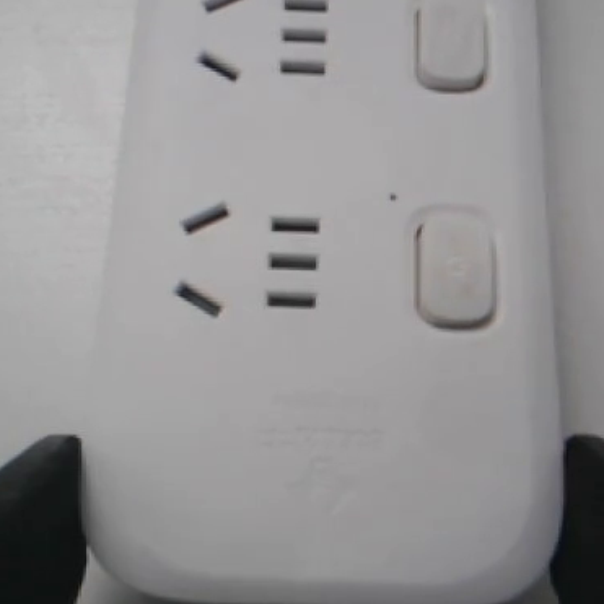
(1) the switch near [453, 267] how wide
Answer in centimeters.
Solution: 1.2 centimeters
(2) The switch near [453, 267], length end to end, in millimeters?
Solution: 19 millimeters
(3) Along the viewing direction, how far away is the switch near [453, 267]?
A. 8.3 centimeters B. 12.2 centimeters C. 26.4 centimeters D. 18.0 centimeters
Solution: B
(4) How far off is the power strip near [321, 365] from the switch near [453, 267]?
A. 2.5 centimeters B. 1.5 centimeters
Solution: A
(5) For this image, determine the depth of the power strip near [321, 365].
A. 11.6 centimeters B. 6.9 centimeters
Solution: A
